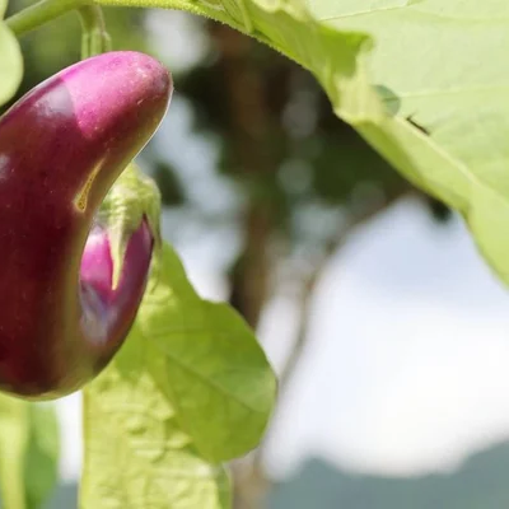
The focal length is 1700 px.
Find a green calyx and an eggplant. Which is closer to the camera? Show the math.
Green calyx: at (130, 214), depth ≈ 63.8 cm
Eggplant: at (55, 229), depth ≈ 56.0 cm
Comparison: 56.0 < 63.8
Answer: eggplant
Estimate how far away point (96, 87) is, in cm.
55.1
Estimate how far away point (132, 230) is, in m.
0.64
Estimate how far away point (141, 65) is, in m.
0.56
